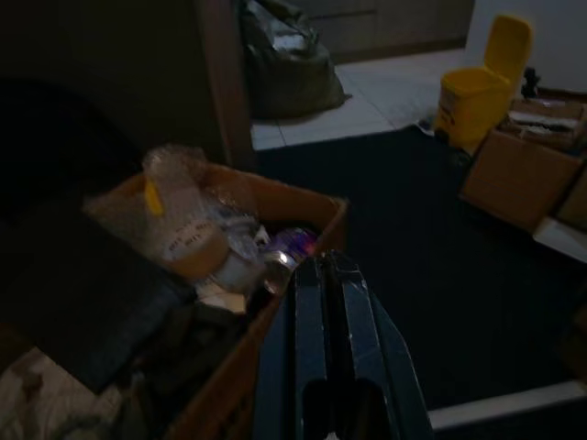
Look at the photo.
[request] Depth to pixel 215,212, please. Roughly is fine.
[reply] It's about 53 centimeters away.
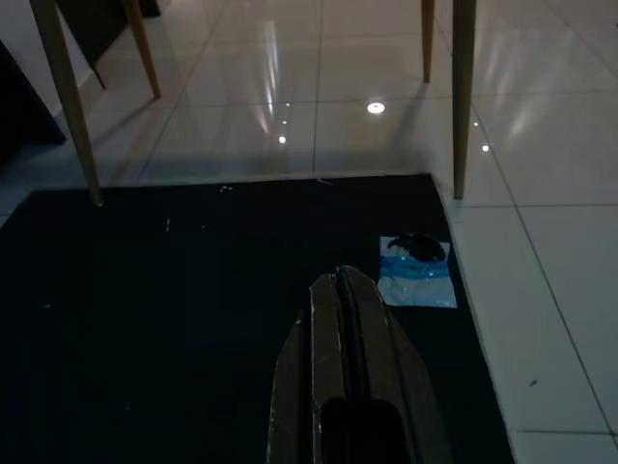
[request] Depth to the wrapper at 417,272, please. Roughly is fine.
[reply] It's about 91 centimeters away.
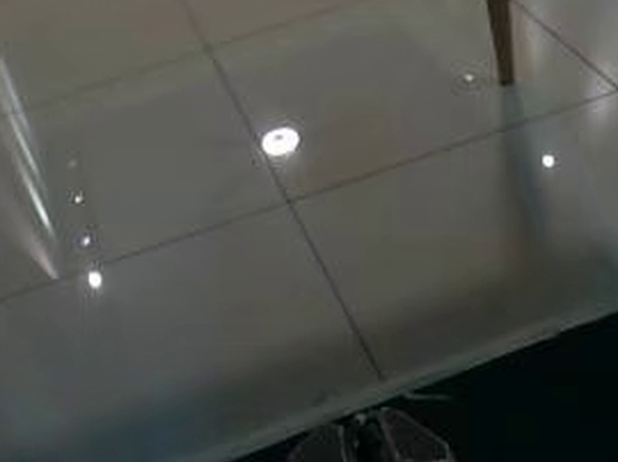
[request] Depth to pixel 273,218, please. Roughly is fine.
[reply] It's about 139 centimeters away.
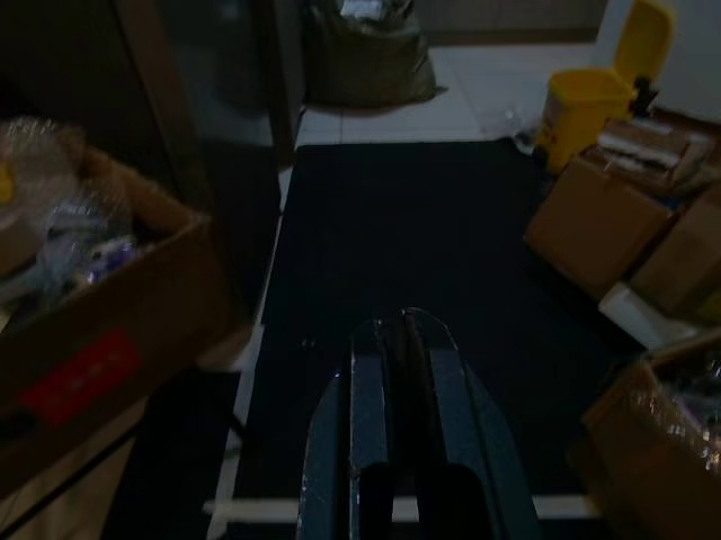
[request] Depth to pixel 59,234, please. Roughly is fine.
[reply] It's about 50 centimeters away.
